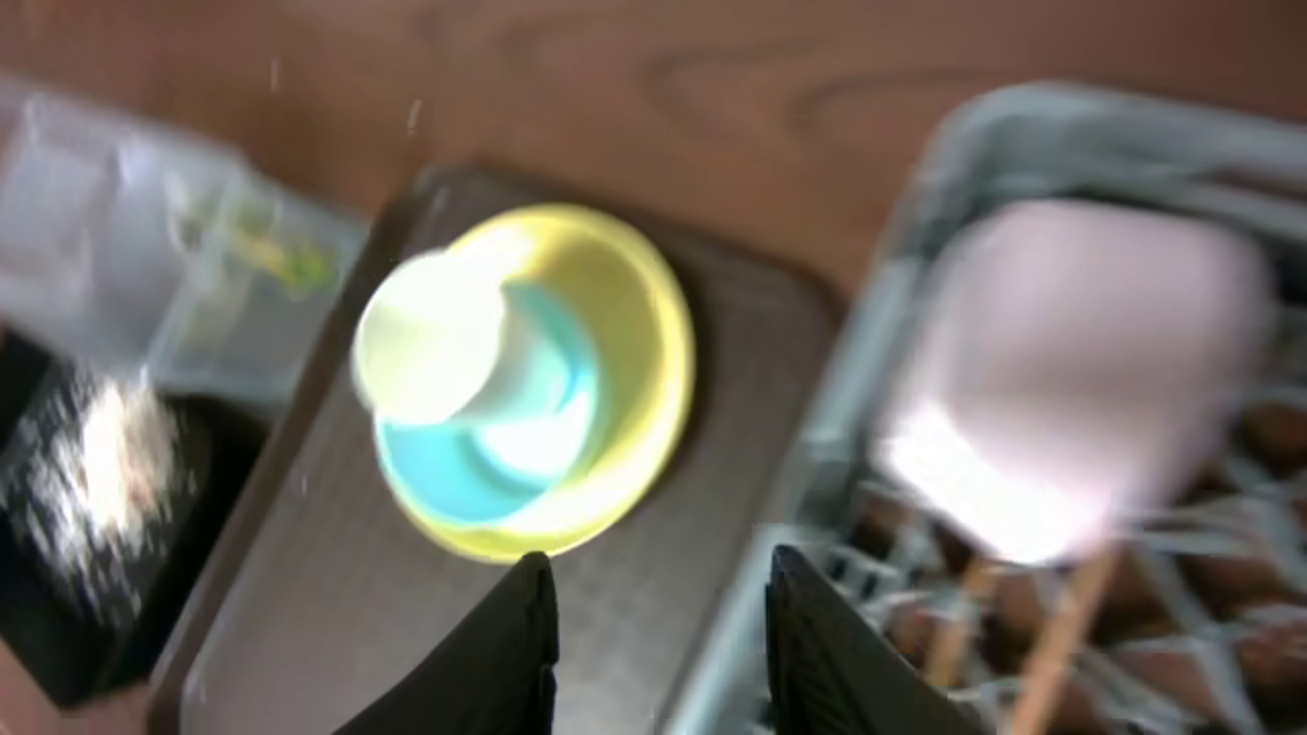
- What's the depth of the cup at pixel column 460, row 360 in this frame (cm)? No need to be exact.
- 28 cm.
- How wide should I open the fingers to get around the cup at pixel column 460, row 360 (cm)? No need to be exact.
- 9 cm.
- How far away does the brown tray at pixel column 329, row 599 sit from the point where this was shot (cm)? No need to be exact.
- 38 cm.
